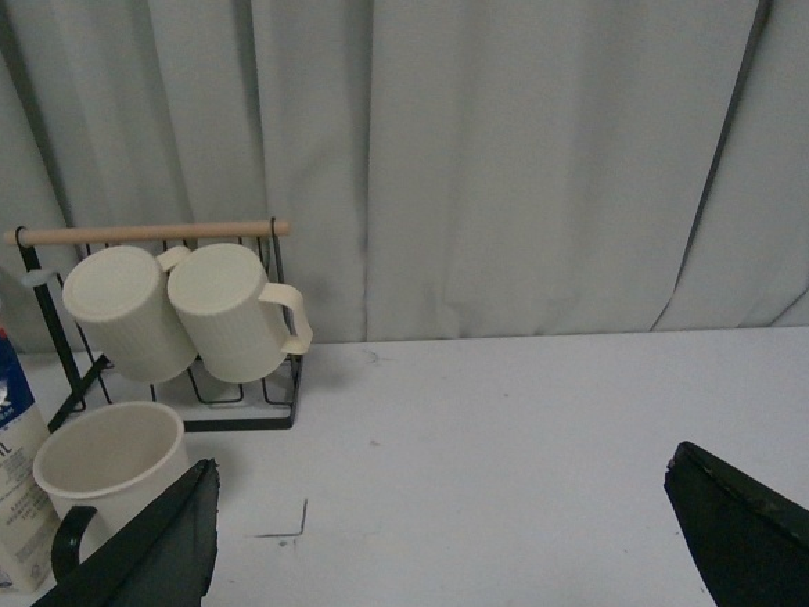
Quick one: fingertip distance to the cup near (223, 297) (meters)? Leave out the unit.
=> 0.343
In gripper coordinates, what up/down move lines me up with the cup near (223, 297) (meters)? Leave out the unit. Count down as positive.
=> 0.111
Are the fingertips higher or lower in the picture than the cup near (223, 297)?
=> lower
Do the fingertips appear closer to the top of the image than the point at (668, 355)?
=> no
